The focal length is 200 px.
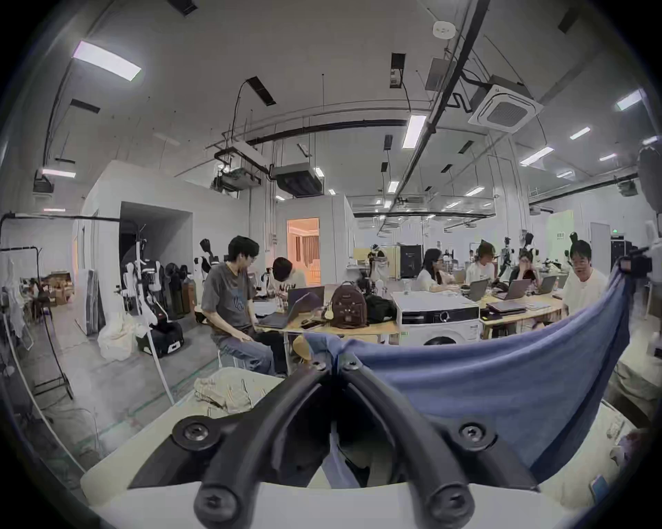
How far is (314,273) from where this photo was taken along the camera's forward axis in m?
6.429

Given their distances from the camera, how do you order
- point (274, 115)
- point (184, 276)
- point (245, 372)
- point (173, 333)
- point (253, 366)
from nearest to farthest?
point (245, 372), point (253, 366), point (173, 333), point (184, 276), point (274, 115)

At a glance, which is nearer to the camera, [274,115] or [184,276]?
[184,276]

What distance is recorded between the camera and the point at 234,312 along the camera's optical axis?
1.354 meters

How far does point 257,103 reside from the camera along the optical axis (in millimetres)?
3752

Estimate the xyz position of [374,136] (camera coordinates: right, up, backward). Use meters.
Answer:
(1.432, 4.248, -5.471)

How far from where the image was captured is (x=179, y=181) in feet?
10.825

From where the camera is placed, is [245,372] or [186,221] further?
[186,221]

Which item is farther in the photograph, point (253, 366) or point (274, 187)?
point (274, 187)

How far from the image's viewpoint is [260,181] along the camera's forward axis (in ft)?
18.048

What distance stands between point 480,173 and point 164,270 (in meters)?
9.975

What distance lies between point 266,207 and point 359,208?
4.132 metres

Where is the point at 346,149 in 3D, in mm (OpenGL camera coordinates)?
(548, 4156, -6247)

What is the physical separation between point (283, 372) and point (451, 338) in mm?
1402

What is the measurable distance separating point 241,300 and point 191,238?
365.5cm

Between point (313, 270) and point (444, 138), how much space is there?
6526 millimetres

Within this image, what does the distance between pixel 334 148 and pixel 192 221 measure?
203.21 inches

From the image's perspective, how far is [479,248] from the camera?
6.168 feet

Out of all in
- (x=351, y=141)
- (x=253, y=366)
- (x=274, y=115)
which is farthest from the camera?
(x=351, y=141)

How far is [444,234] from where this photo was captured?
7480mm

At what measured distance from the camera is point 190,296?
3644 millimetres

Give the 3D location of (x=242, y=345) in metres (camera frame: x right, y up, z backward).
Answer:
(-0.639, -0.578, -1.243)

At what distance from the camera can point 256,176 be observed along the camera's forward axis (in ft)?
17.092
